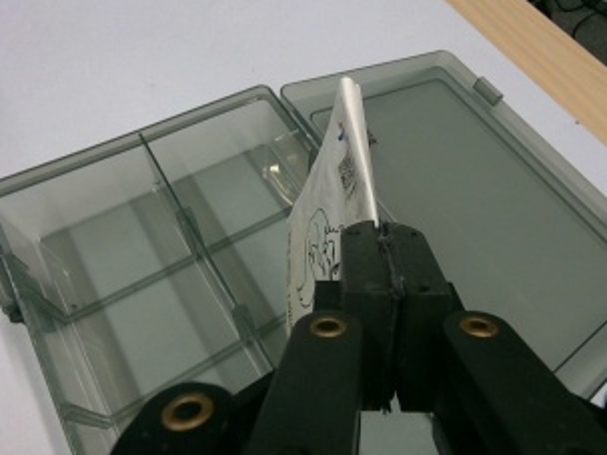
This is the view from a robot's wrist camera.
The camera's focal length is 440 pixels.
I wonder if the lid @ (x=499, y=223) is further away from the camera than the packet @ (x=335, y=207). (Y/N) Y
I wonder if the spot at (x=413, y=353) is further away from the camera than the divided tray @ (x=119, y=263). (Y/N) N
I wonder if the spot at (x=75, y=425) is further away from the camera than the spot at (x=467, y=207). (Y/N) N
